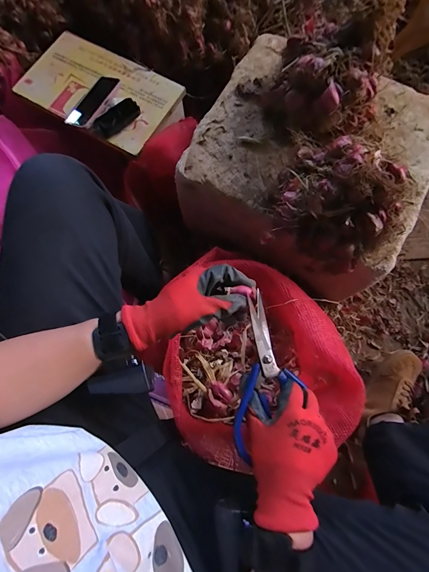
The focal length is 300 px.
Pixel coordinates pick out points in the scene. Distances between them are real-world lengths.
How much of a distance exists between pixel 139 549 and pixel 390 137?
2.411 feet

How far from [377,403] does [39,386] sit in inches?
27.71

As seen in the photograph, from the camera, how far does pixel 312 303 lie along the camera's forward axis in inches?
19.10

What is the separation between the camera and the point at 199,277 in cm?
36.0

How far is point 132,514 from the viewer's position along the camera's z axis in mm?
275

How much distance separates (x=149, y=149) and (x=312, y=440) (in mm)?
692

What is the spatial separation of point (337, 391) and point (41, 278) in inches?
16.73

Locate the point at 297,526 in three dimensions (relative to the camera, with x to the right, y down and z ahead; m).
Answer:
(0.080, 0.231, 0.283)

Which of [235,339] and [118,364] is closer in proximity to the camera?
[118,364]

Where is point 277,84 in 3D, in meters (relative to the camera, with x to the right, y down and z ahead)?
(0.122, -0.389, 0.571)

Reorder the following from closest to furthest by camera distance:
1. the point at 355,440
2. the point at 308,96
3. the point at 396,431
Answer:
the point at 308,96, the point at 396,431, the point at 355,440

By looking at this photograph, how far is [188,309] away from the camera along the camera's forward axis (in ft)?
1.122

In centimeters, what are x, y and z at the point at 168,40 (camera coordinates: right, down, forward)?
(-12.8, -68.5, 82.5)

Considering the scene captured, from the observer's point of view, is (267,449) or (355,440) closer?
(267,449)

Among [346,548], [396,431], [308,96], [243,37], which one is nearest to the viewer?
[346,548]

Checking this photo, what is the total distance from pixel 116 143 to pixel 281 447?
2.525 feet

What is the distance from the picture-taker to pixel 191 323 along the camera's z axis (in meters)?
0.338

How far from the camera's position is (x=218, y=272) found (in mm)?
372

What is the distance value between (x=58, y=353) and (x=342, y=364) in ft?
1.213

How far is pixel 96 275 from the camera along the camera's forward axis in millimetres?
410

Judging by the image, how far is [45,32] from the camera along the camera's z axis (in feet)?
2.944

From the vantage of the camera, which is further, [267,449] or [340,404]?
[340,404]

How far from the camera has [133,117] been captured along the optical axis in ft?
2.467
